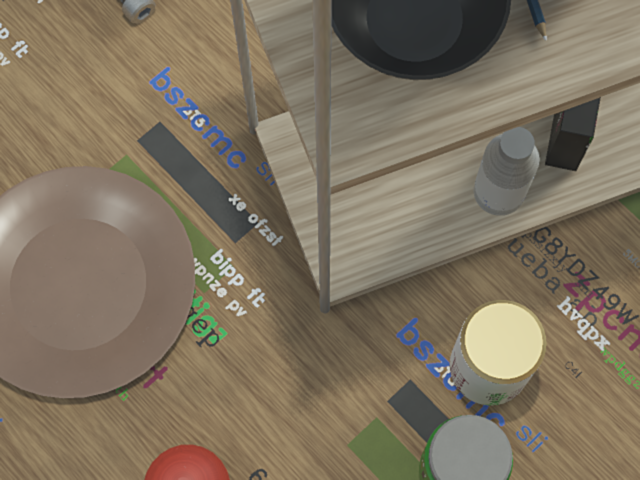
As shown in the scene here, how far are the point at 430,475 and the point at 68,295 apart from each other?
0.387 meters

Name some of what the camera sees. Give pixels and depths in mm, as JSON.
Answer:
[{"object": "can", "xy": [497, 352], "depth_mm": 1116}]

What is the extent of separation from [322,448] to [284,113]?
32.9 centimetres

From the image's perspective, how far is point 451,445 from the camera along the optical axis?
3.623 feet

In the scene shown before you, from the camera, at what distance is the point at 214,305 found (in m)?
1.243

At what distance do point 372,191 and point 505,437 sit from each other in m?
0.284

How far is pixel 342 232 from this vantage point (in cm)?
124.7

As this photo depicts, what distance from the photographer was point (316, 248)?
1243 mm

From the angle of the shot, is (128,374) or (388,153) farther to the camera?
(128,374)

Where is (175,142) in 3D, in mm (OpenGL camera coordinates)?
(-143, 96, -1294)

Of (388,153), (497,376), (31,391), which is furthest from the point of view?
(31,391)

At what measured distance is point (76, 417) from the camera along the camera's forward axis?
1212 millimetres

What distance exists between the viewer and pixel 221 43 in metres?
1.326

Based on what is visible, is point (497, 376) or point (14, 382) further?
point (14, 382)

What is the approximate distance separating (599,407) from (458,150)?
27.9 centimetres

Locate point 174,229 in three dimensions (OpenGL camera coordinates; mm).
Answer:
(-139, 10, -1248)

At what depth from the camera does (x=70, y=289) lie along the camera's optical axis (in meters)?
1.245

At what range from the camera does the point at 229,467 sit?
1.198 meters
